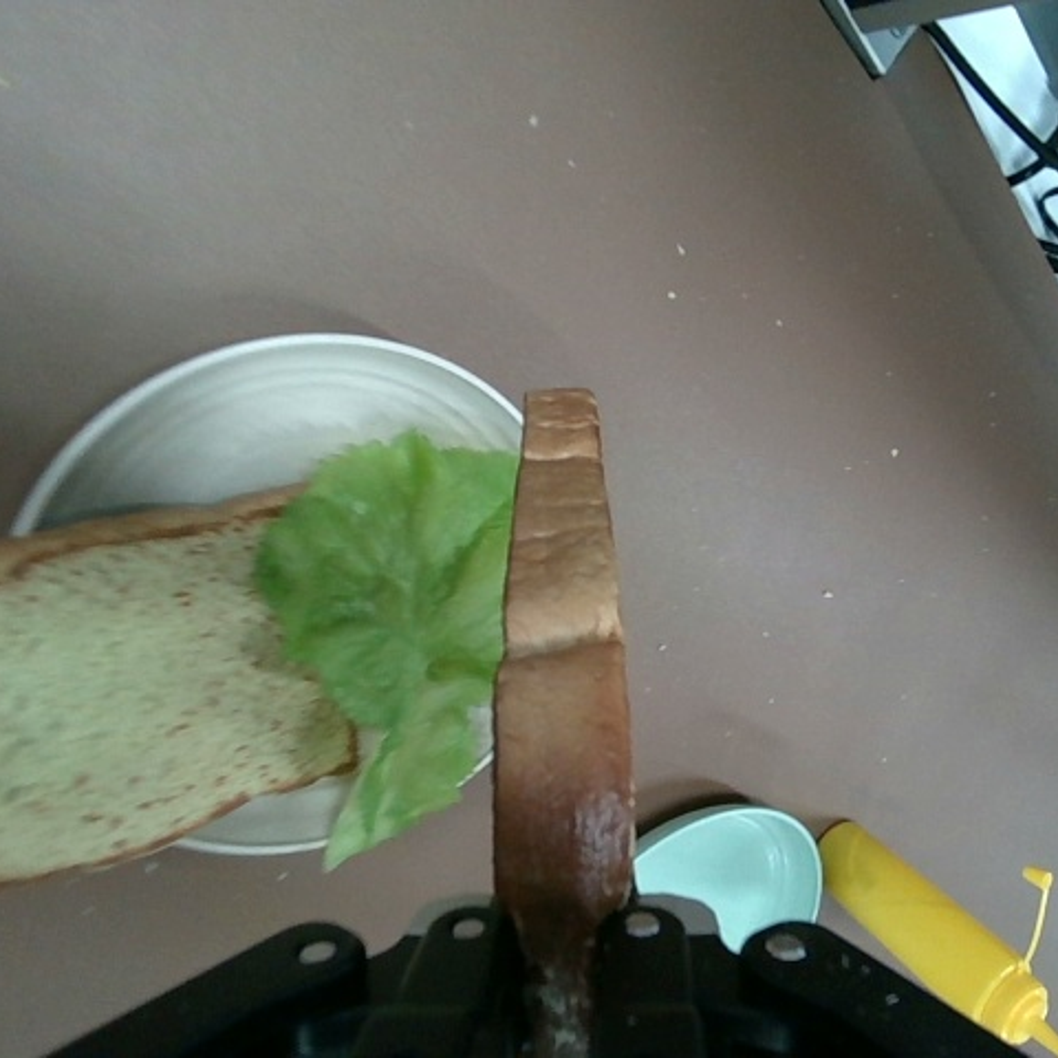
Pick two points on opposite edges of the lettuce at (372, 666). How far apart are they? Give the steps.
True size ≈ 14.8 cm
Endpoints: (356, 854), (393, 439)
Size in pixels = √((393 - 356)² + (854 - 439)²) = 417 px
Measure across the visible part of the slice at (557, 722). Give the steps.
True size ≈ 1.9 cm
Endpoints: (494, 722), (631, 722)
Size in pixels = 631 - 494 = 137 px
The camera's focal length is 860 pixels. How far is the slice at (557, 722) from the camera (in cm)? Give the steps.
Depth = focal length × true size / size in pixels = 860 × 1.9 / 137 = 11.9 cm
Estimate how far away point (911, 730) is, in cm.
58.2
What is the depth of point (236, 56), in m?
0.260
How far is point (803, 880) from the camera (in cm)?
53.5
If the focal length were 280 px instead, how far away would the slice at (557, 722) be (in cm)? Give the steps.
Depth = focal length × true size / size in pixels = 280 × 1.9 / 137 = 3.9 cm
